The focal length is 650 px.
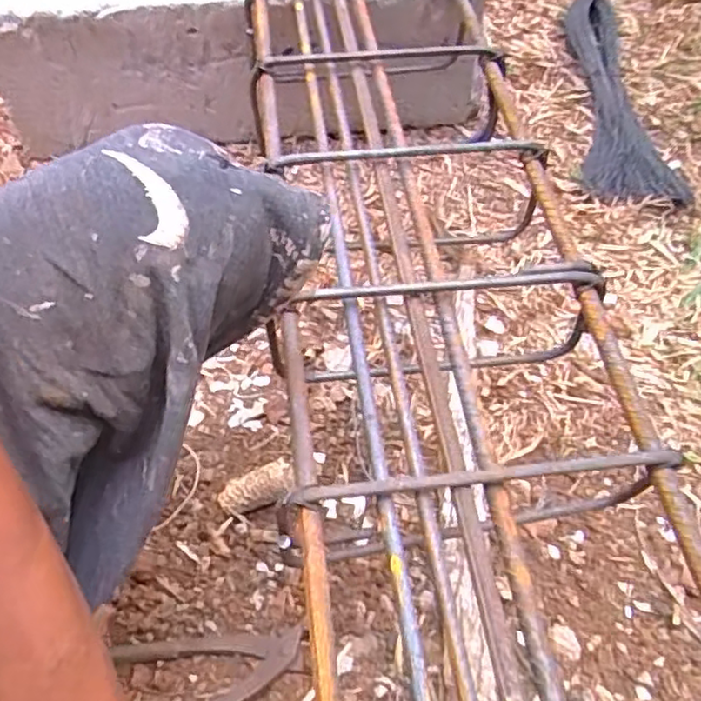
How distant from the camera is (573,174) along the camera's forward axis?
31.24 inches

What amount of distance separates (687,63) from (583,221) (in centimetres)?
31.8

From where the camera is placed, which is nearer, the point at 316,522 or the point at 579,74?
the point at 316,522

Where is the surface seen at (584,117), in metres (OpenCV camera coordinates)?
(0.301, -0.300, 0.832)

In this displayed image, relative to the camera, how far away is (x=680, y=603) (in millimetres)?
513

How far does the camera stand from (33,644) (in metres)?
0.232

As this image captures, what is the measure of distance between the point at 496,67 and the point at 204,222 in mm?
419

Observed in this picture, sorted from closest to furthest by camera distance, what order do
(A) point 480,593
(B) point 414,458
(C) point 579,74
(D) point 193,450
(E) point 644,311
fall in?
(A) point 480,593, (B) point 414,458, (D) point 193,450, (E) point 644,311, (C) point 579,74

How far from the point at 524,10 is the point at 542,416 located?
2.225 ft

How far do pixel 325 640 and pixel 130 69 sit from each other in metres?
0.644

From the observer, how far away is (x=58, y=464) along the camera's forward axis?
0.297m

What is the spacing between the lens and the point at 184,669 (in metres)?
0.484

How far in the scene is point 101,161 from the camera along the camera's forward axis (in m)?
0.282

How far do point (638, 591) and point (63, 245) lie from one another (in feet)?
1.609

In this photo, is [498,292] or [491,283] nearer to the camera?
[491,283]

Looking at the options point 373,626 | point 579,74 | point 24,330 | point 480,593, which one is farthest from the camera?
point 579,74

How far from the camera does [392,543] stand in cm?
36.4

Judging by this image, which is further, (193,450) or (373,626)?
(193,450)

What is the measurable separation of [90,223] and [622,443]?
1.663ft

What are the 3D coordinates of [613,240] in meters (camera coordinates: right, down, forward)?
(0.300, -0.126, 0.741)

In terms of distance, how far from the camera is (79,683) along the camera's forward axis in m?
0.243

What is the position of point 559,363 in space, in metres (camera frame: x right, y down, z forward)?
(0.210, 0.013, 0.655)

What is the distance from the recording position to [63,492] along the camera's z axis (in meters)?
0.302
